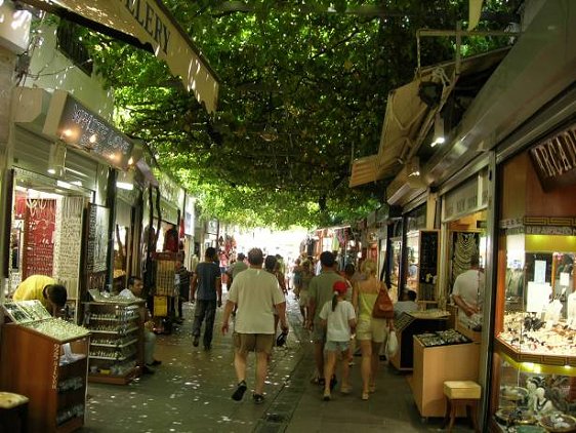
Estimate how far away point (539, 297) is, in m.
6.172
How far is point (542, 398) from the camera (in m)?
5.965
